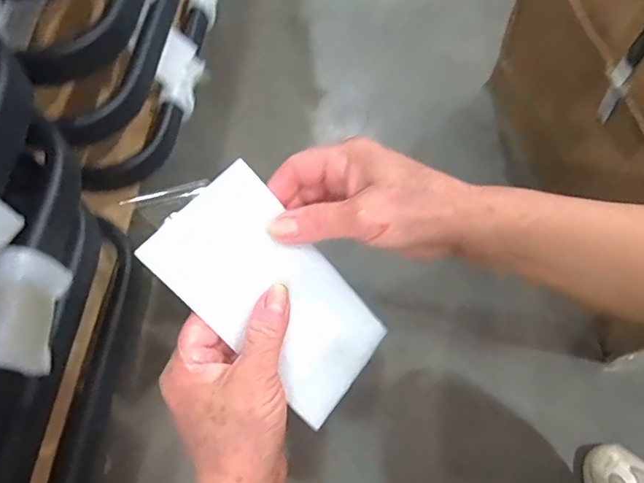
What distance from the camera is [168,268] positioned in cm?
25.6

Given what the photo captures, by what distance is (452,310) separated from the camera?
0.66 metres

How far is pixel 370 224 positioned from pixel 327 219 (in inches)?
1.01

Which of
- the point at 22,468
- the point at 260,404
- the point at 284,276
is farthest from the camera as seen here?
the point at 22,468

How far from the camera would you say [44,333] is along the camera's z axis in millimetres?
360

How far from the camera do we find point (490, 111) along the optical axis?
83.9cm

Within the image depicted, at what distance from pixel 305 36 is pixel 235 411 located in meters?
0.85

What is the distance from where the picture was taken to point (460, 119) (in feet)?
2.71

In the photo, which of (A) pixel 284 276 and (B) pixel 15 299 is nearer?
(A) pixel 284 276

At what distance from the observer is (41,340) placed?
356mm

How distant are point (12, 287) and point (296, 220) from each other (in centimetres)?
21.6

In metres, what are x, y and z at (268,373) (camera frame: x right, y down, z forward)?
(-0.027, 0.067, 0.247)

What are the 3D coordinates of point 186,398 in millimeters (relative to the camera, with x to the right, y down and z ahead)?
(-66, 77, 242)

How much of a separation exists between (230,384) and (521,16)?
0.71 meters

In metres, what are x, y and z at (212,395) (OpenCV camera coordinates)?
(-0.053, 0.075, 0.241)

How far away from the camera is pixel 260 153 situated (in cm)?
81.2

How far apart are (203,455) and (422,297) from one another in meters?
0.47

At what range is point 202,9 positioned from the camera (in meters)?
0.74

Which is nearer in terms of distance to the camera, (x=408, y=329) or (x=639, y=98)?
(x=639, y=98)

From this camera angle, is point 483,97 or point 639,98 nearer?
point 639,98

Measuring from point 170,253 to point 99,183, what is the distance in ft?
1.40

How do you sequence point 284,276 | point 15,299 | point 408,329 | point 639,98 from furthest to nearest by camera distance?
point 408,329 > point 639,98 > point 15,299 > point 284,276

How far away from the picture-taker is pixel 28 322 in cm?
34.9
